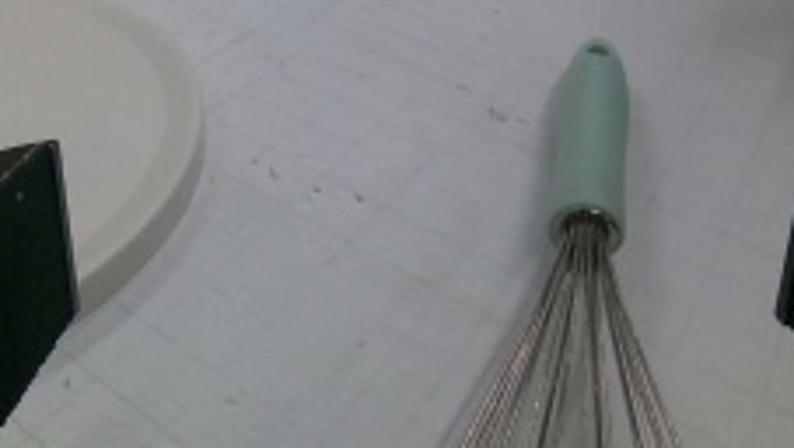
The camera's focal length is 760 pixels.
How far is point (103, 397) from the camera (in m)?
0.186
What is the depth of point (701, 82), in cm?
32.6
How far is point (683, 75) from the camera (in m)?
0.329
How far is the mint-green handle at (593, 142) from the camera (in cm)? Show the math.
Real size ≈ 2.2 cm
Opposite edges: (555, 141), (625, 144)
Size in pixels = √((625 − 555)² + (144 − 141)²) = 70 px
Distance = focal length × real size / size in pixels = 760 × 2.2 / 70 = 23.9 cm
